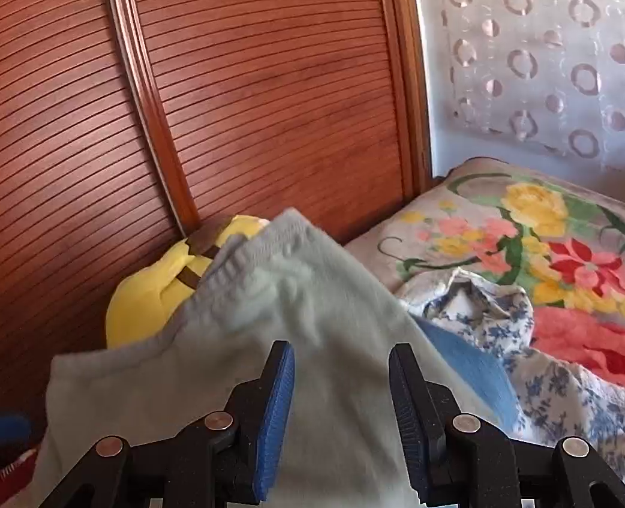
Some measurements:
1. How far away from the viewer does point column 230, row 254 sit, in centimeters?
17.4 cm
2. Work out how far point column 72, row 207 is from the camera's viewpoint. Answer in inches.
22.8 in
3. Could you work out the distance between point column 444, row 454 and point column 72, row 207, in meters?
0.710 m
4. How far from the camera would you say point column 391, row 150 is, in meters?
1.064 m
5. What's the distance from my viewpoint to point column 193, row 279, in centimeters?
60.2 cm
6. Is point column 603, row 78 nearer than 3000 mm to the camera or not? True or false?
true
